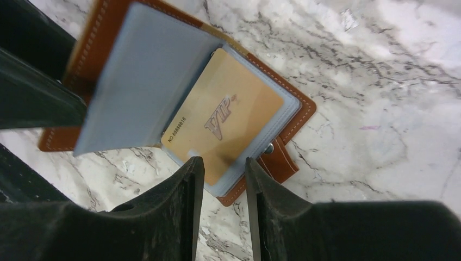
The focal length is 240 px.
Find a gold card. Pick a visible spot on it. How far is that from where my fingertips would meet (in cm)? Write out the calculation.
Where the fingertips would meet: at (223, 161), depth ≈ 14.9 cm
Gold card: at (231, 104), depth ≈ 15.7 cm
Ahead = object depth - fingertip depth = 15.7 - 14.9 = 0.8 cm
Right of the fingertips ≈ 0.5 cm
Down from the fingertips ≈ -3.7 cm
Distance = √(ahead² + right² + down²) = √(0.8² + 0.5² + (-3.7)²) = 3.8 cm
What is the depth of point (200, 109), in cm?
16.5
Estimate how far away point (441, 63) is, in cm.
12.7
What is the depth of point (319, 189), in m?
0.166
